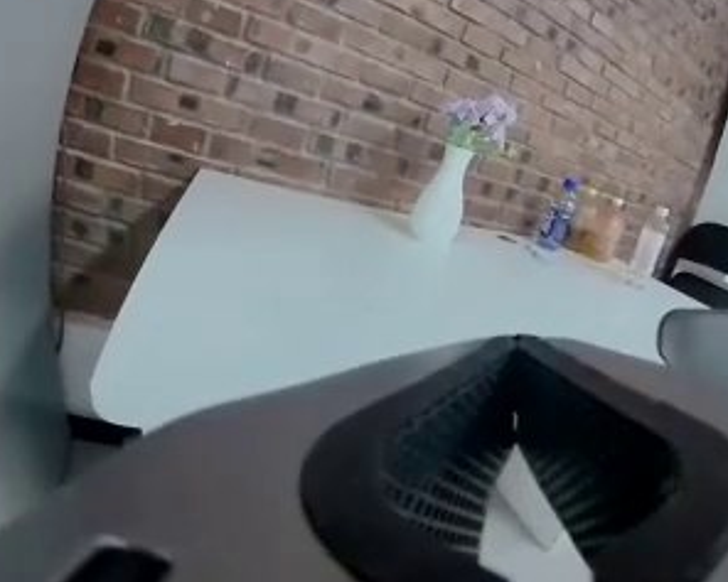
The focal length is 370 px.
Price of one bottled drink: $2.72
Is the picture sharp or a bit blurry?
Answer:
The picture is a bit blurry, with soft detail throughout.
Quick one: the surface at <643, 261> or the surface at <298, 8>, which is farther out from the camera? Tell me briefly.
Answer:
the surface at <643, 261>
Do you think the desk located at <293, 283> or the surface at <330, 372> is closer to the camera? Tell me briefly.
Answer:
The surface at <330, 372>, it seems.
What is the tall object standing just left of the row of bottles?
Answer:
It is a white vase holding pale purple flowers.
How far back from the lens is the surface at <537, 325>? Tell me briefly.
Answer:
Looks like 540 millimeters.
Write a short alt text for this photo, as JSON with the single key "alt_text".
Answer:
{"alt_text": "Tilted view past a dark gripper of a white table with a flower vase and bottles beside a brick wall"}
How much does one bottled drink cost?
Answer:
One bottled drink costs $2.72.
